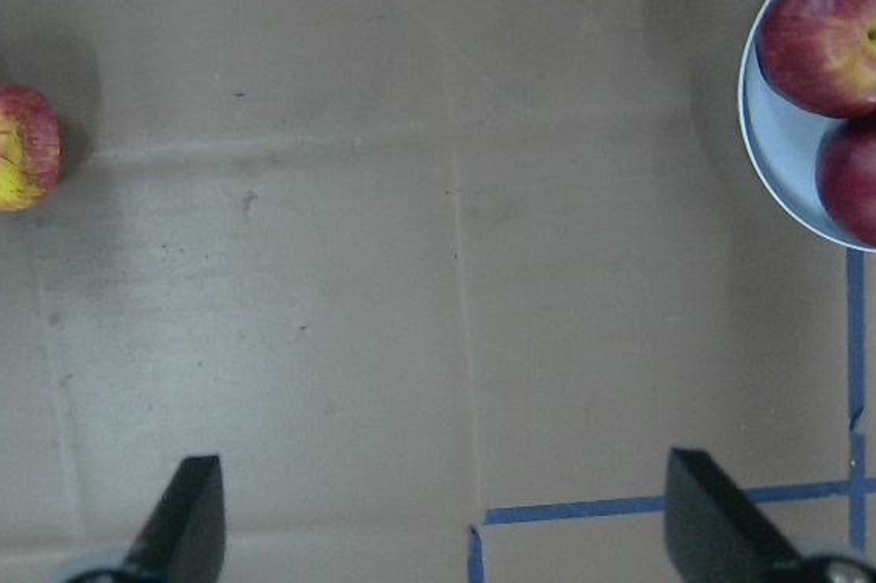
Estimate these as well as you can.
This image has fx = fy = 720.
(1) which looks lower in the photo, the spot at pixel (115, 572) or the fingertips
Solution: The spot at pixel (115, 572)
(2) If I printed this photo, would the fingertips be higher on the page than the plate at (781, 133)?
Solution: No
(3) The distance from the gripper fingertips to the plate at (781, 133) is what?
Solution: Around 13.3 in
